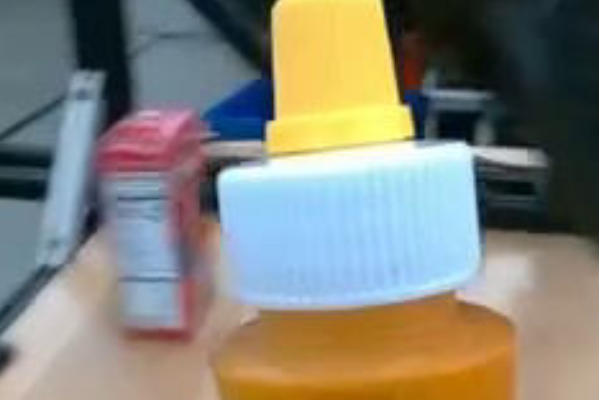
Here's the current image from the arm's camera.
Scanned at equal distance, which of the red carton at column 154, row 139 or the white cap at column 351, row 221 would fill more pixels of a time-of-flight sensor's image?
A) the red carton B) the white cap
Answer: A
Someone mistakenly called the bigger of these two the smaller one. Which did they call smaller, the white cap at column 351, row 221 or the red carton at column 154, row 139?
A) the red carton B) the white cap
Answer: A
